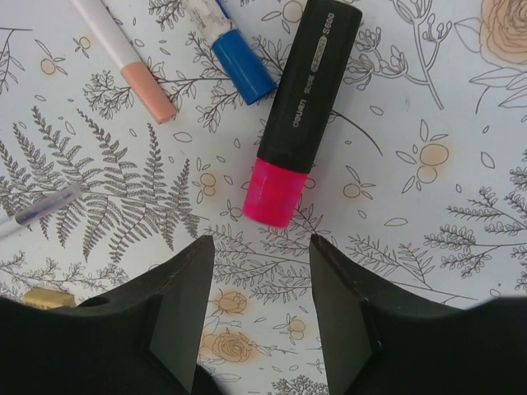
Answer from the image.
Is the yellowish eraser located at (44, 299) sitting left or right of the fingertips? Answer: left
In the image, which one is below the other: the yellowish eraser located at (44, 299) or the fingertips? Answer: the yellowish eraser located at (44, 299)
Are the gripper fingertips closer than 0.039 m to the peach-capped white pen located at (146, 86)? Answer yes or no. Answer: no
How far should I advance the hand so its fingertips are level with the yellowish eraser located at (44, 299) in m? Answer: 0.010 m
